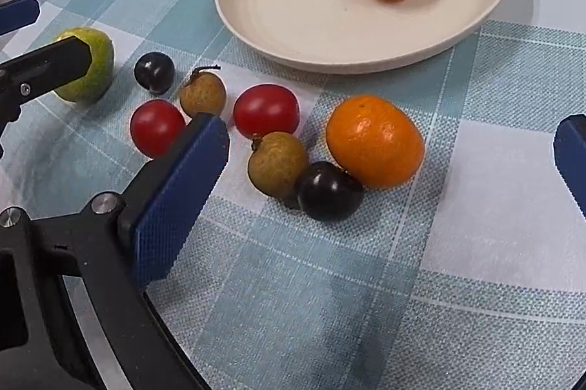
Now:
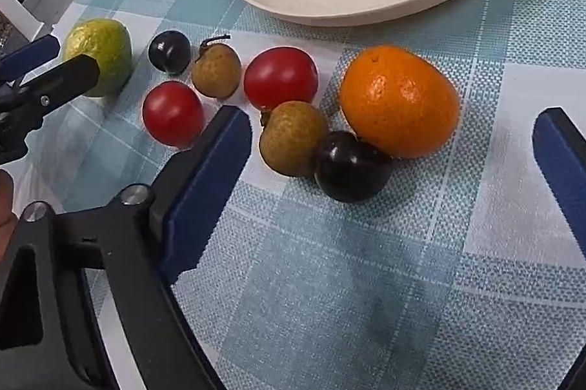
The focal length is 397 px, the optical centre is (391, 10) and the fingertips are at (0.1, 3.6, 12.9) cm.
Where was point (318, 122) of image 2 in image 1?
[301, 152]
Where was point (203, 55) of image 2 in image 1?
[194, 81]
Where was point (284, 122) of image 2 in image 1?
[274, 149]
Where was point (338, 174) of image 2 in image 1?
[318, 198]
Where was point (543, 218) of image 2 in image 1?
[486, 245]
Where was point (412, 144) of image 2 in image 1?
[385, 177]
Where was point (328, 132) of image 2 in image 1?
[310, 162]
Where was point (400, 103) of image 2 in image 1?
[381, 143]
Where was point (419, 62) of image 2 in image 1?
[397, 111]
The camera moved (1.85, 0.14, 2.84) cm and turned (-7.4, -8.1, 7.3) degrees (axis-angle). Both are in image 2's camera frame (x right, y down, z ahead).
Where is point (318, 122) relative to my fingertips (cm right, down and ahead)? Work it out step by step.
Same point in image 1: (301, 152)
Lens distortion: small
Corrected for the turn = (301, 152) rotated by (7.4, 8.1, -7.3) degrees = (375, 101)
Parallax in x = 375 − 318 = 57 px
Pixels from centre = 375 − 391 = -16 px
Depth = (focal length × move right − pixels from centre × move ahead) ÷ parallax = (397 × 1.85 − (-16) × 2.84) ÷ 57 = (734.45 − (-45.44)) ÷ 57 = 779.89 ÷ 57 = 13.7 cm
Right of the camera ≈ -2.6 cm
Down from the camera ≈ 4.0 cm
Offset = (right, down, depth) − fingertips = (-2.6, 4.0, 13.7) − (0.1, 3.6, 12.9) = (-2.7, 0.4, 0.8) cm
Between the fingers? maybe
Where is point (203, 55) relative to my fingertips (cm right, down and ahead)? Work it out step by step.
Same point in image 1: (194, 81)
Lens distortion: noticeable, but triangulation still works here
Corrected for the turn = (194, 81) rotated by (7.4, 8.1, -7.3) degrees = (269, 46)
Parallax in x = 269 − 203 = 66 px
Pixels from centre = 269 − 391 = -122 px
Depth = (focal length × move right − pixels from centre × move ahead) ÷ parallax = (397 × 1.85 − (-122) × 2.84) ÷ 66 = (734.45 − (-346.48)) ÷ 66 = 1080.93 ÷ 66 = 16.4 cm
Right of the camera ≈ -8.5 cm
Down from the camera ≈ 2.0 cm
Offset = (right, down, depth) − fingertips = (-8.5, 2.0, 16.4) − (0.1, 3.6, 12.9) = (-8.6, -1.6, 3.5) cm
Between the fingers? no
